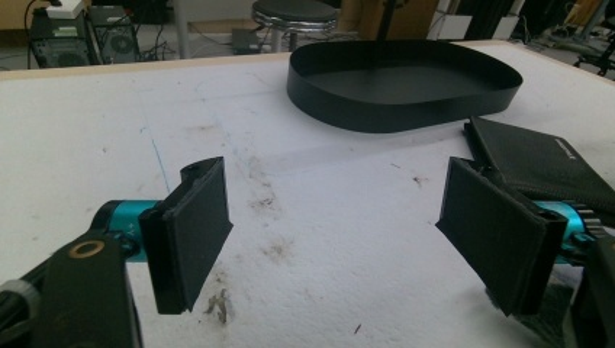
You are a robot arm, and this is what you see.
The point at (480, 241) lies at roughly three inches from the camera.
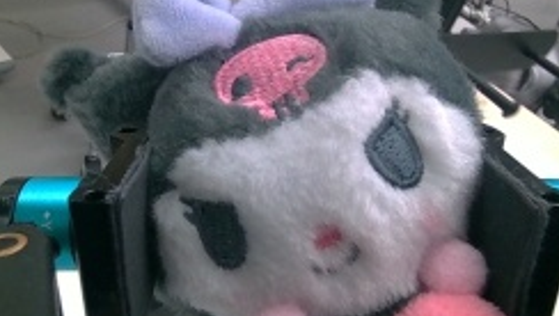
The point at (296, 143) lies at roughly three inches from the camera.
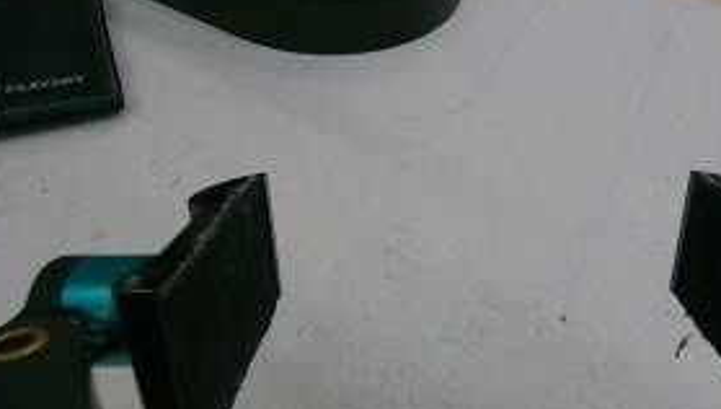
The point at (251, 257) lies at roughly four inches from the camera.
